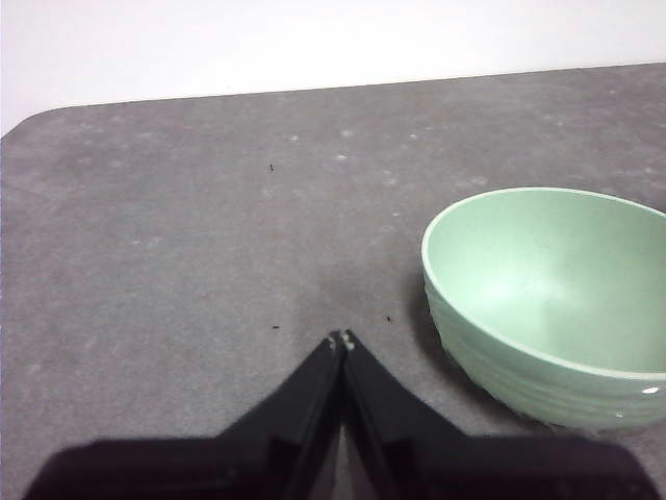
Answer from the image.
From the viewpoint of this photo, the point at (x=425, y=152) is 52.2 centimeters away.
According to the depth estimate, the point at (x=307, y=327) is 30.1 centimeters from the camera.
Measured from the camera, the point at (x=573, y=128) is 56.3 centimeters away.
